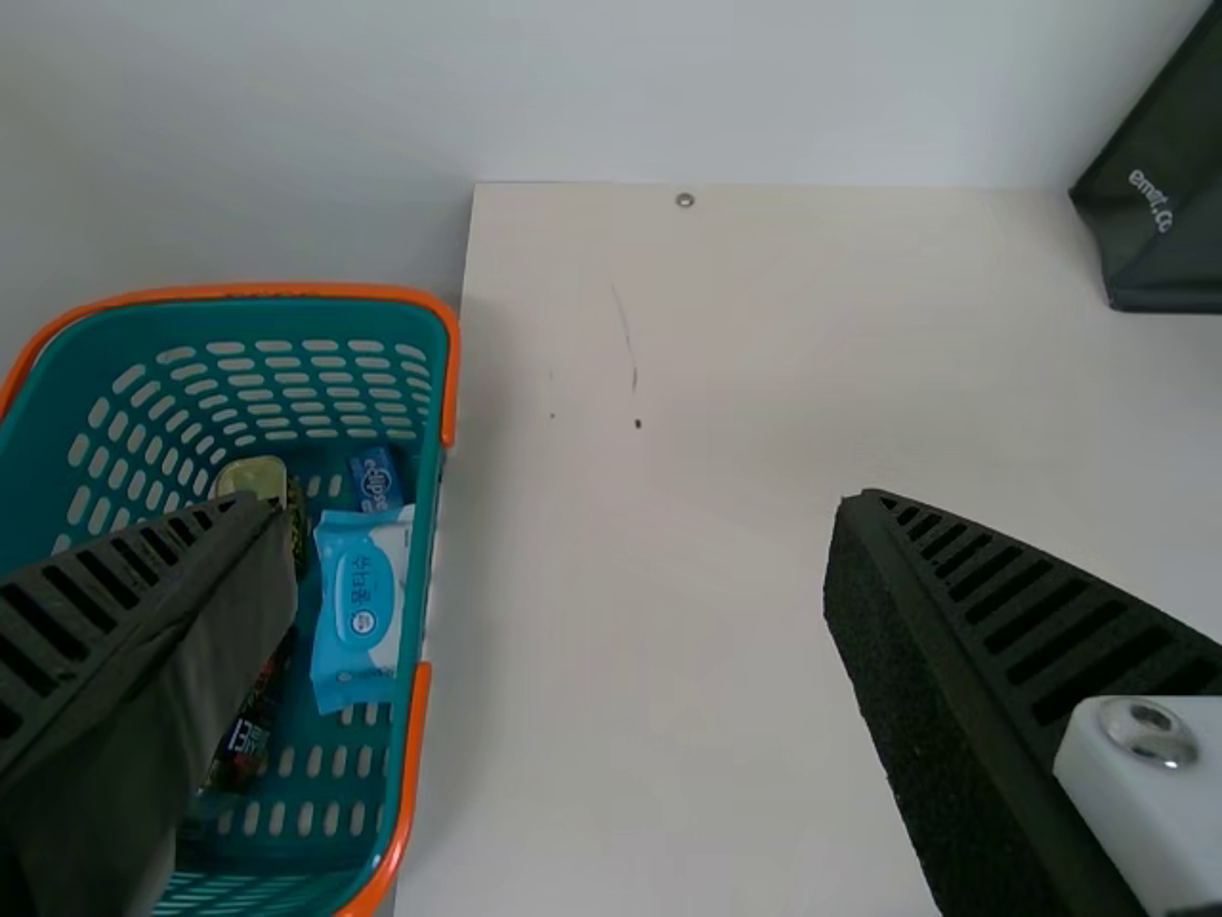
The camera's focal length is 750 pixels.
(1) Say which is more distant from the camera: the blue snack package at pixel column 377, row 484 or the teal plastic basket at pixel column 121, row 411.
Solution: blue snack package
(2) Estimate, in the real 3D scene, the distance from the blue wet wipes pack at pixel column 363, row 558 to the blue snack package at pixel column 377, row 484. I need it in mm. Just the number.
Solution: 81
